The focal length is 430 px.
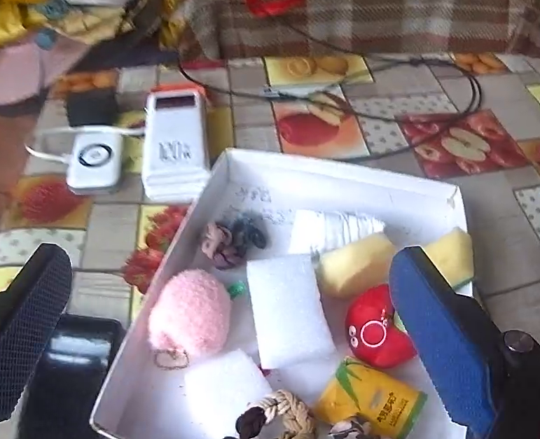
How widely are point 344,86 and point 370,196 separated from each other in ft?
0.744

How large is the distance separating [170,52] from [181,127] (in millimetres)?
353

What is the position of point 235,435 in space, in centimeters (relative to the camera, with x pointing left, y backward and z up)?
(2.1, -29.3, -16.3)

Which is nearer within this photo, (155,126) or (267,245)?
(267,245)

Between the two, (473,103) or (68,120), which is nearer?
(68,120)

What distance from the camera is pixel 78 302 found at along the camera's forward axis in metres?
0.367

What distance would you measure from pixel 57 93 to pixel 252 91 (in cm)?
29.5

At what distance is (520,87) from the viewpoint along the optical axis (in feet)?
1.972

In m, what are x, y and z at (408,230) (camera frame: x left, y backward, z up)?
(-0.143, -0.432, -0.014)

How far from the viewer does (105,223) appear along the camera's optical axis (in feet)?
1.402

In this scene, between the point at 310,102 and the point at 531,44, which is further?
the point at 531,44

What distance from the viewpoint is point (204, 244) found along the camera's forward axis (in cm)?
37.9

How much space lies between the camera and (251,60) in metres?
0.633

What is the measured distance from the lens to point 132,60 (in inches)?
27.73

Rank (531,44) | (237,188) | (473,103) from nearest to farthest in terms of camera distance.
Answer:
(237,188) → (473,103) → (531,44)

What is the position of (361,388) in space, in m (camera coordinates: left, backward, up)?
(-0.068, -0.295, -0.125)

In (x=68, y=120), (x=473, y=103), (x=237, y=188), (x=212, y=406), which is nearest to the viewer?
(x=212, y=406)

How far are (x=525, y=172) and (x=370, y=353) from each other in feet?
1.116

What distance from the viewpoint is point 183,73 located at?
0.607m

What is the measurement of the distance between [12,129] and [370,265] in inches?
31.59

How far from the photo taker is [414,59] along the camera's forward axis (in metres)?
0.650

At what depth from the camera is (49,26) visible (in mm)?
705

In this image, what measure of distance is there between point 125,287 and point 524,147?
1.721 ft
